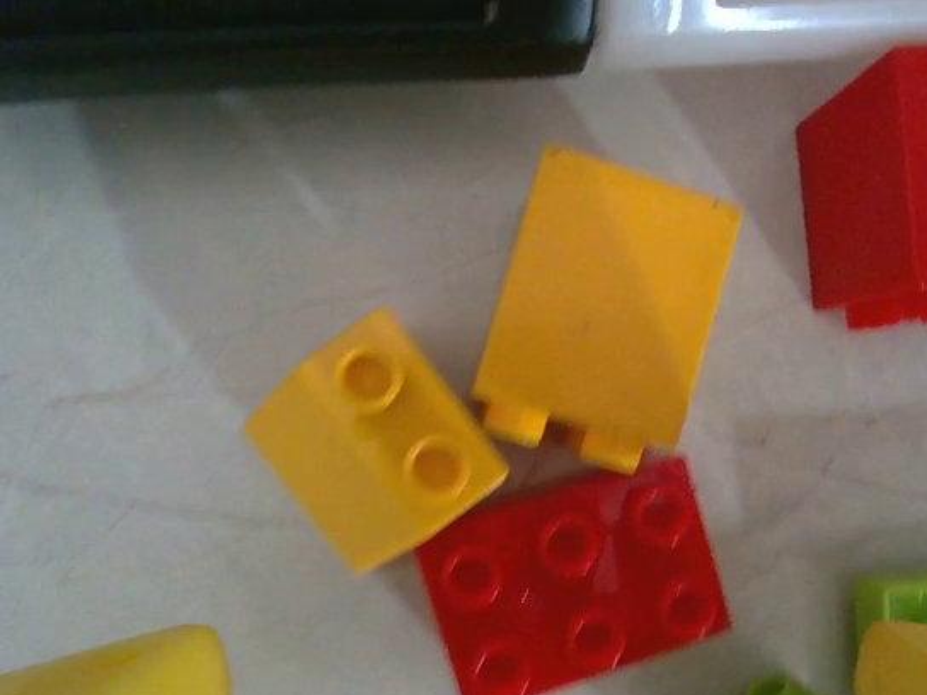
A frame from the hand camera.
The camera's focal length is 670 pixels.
Picture-wise, does getting the yellow two-stud brick at (377,440) to the red six-stud plate at (571,585) require moving it down or up?
Down
Measured against the red six-stud plate at (571,585), does the yellow two-stud brick at (377,440) sit left or right in the frame?
Left
Is the gripper opening of 1.8 cm too narrow to fit around the red six-stud plate at (571,585)? Reply YES or NO.
YES
